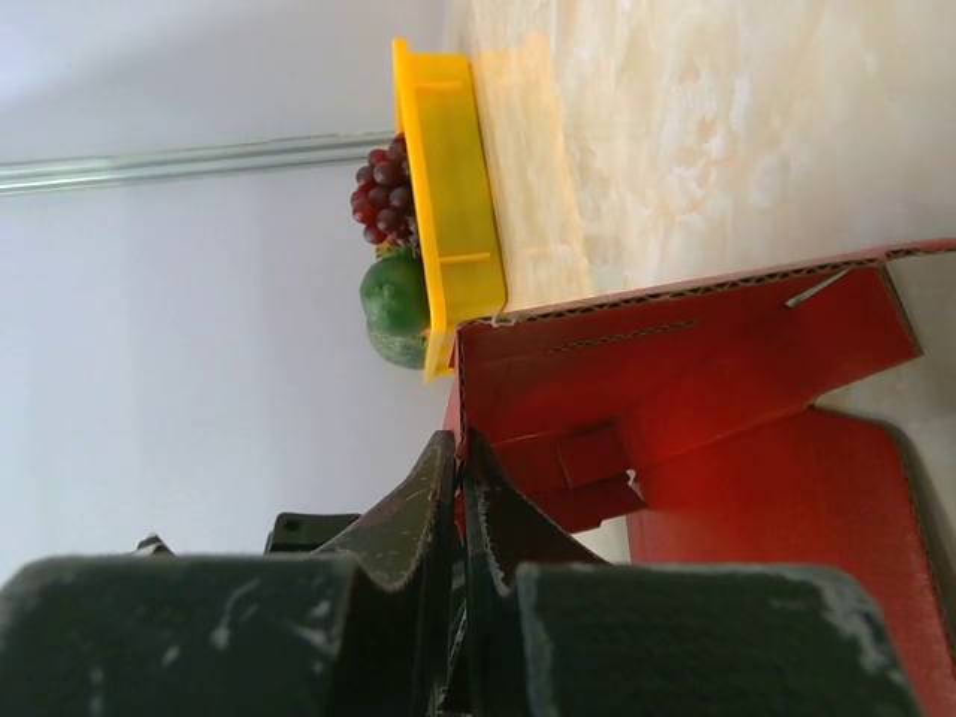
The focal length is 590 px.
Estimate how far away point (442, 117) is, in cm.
47.2
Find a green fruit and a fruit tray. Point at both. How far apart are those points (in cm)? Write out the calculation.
Green fruit: at (393, 290), depth ≈ 44.6 cm
Fruit tray: at (436, 112), depth ≈ 47.1 cm
Gap across the image ≈ 15.0 cm
Depth gap = 47.1 - 44.6 = 2.5 cm
Total distance = √(gap across the image² + depth gap²) = √(15.0² + 2.5²) = 15.2 cm
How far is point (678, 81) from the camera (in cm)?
16.9
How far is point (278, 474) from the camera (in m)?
0.78
